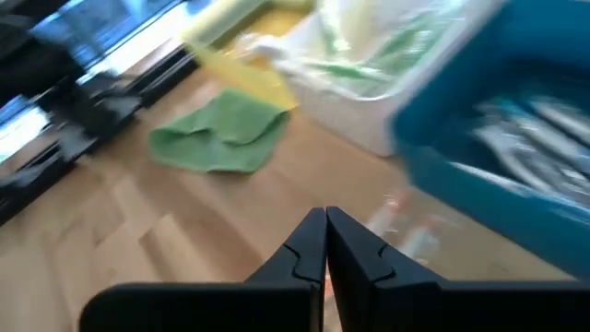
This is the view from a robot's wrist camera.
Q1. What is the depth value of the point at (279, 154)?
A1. Close to 333 mm.

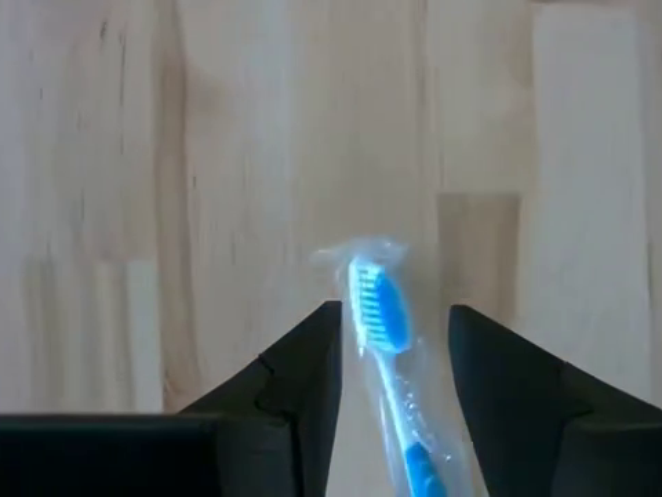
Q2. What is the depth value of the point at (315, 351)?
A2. Close to 78 mm.

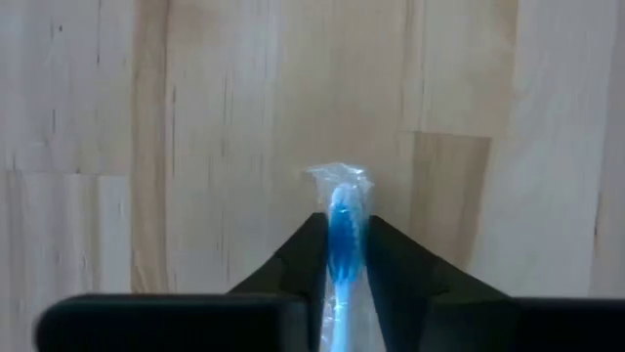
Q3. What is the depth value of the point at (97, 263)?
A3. Close to 93 mm.

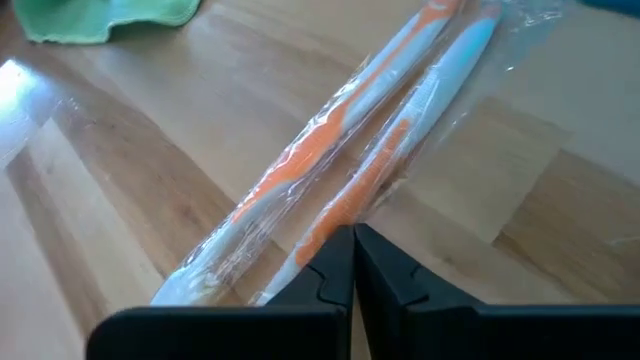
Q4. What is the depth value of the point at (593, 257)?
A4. Close to 89 mm.

